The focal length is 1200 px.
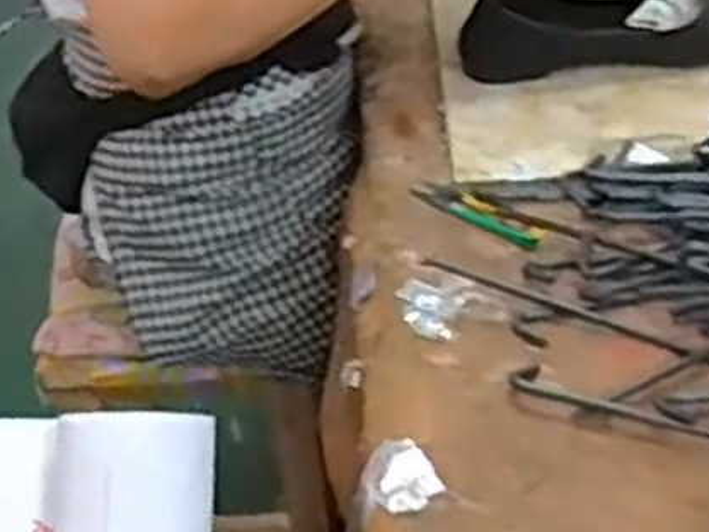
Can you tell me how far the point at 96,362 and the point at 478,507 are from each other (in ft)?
1.618

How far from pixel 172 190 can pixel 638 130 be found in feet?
1.142

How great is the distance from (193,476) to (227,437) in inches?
31.91

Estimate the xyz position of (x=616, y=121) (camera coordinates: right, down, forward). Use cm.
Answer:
(18.9, -10.5, 88.7)

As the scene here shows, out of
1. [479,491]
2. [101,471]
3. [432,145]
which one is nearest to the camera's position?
[101,471]

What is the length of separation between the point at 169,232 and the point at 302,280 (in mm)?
111

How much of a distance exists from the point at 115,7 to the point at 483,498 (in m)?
0.385

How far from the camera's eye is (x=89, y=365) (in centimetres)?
103.1

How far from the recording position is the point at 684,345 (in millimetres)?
699

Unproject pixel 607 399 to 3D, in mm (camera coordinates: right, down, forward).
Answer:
(140, 74, 682)

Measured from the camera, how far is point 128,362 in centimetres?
101.6

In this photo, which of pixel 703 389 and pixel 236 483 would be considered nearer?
pixel 703 389

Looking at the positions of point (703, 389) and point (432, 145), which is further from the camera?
point (432, 145)

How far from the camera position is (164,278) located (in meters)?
0.949

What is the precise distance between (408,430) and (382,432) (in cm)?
1.4

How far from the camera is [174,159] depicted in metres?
0.916

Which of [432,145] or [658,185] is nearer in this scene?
[658,185]

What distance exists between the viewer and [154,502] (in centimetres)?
28.8

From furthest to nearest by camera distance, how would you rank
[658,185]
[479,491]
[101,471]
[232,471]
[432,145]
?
[232,471] → [432,145] → [658,185] → [479,491] → [101,471]

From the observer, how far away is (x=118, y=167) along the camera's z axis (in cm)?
93.0

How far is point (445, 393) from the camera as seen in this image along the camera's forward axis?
690mm

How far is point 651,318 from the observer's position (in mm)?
718

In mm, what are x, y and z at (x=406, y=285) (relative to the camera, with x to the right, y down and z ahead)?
(32, 12, 753)
